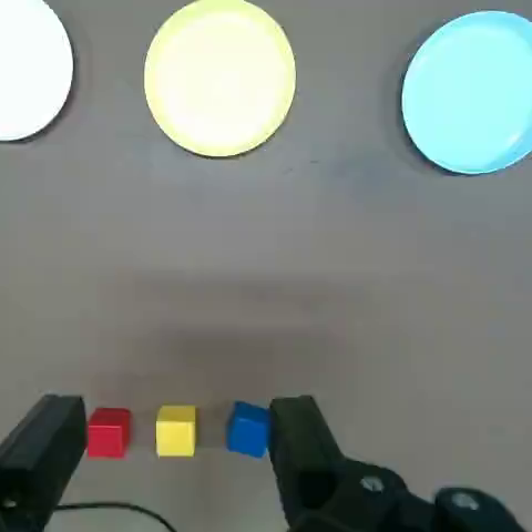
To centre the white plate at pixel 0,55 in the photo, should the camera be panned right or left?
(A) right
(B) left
B
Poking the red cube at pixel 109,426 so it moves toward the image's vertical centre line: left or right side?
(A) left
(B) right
A
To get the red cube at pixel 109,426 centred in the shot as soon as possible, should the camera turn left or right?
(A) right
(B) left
B
